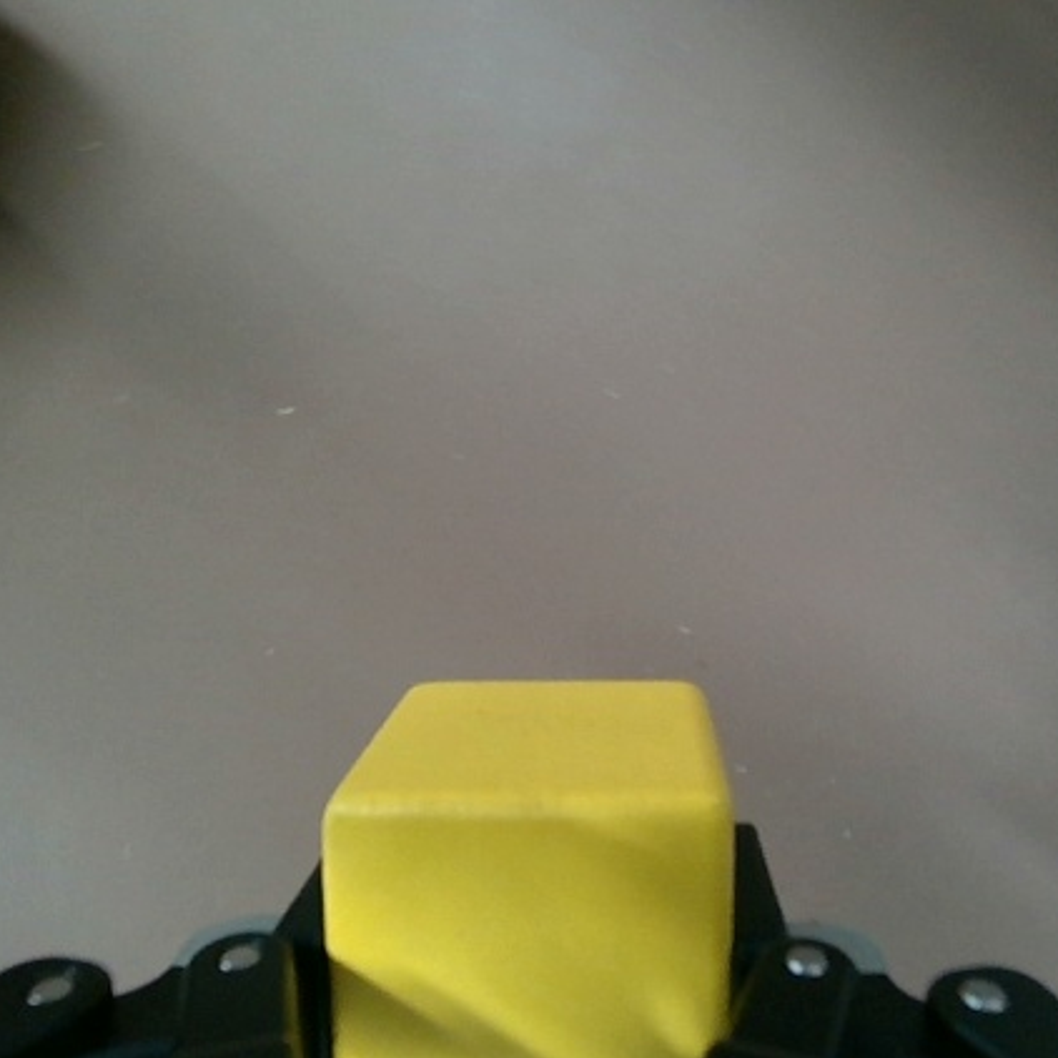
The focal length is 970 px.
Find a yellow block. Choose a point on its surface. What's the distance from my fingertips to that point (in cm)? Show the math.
Where the fingertips would meet: at (556, 876), depth: about 16.4 cm
Yellow block: at (527, 833), depth: about 12.8 cm
Ahead = object depth - fingertip depth = 12.8 - 16.4 = -3.6 cm
Right of the fingertips: about -0.1 cm
Down from the fingertips: about -1.9 cm
Distance = sqrt(ahead^2 + right^2 + down^2) = sqrt((-3.6)^2 + (-0.1)^2 + (-1.9)^2) = 4.1 cm
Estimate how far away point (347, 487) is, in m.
0.569
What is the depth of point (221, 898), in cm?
61.7
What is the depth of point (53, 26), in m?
0.548
